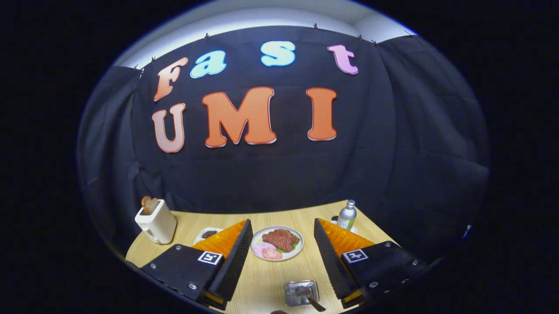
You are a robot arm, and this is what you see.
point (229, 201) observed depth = 0.780m.
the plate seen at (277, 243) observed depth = 0.429m.
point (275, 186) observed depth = 0.756m.
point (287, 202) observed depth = 0.799m.
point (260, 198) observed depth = 0.779m.
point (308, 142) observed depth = 0.681m.
